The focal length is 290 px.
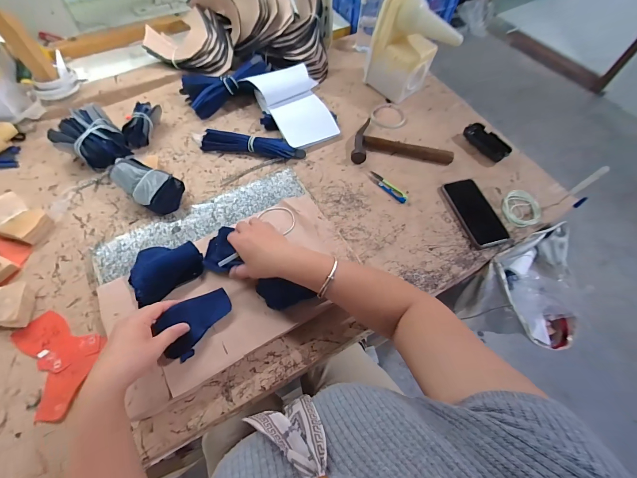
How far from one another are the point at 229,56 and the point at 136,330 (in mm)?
677

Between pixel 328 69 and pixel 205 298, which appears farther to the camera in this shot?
pixel 328 69

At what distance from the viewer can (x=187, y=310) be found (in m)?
0.443

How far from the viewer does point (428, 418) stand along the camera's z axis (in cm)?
27.0

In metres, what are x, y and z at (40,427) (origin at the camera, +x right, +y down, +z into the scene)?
(-0.379, 0.256, 0.400)

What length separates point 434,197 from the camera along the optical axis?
2.034 feet

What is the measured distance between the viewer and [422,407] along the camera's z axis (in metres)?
0.285

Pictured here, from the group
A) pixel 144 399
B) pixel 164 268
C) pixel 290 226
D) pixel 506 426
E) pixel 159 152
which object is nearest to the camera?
pixel 506 426

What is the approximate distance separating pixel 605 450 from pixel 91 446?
1774mm

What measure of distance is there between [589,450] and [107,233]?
74.84 inches

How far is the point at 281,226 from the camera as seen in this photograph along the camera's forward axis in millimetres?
541

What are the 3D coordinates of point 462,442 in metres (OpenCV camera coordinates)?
(0.112, 0.157, 0.227)

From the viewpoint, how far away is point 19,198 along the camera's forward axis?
1.808 feet

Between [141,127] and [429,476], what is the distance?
735mm

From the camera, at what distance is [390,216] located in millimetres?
590

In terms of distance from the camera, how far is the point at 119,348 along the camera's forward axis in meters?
0.359

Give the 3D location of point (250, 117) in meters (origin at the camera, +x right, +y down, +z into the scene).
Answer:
(-0.164, -0.292, 0.710)

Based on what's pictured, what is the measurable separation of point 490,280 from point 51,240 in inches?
32.95

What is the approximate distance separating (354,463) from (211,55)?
2.793ft

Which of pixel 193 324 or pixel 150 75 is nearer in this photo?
pixel 193 324

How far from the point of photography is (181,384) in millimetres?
412

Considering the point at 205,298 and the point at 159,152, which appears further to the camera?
the point at 159,152

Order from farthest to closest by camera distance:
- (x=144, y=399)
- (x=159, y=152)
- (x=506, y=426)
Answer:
(x=159, y=152) > (x=144, y=399) > (x=506, y=426)
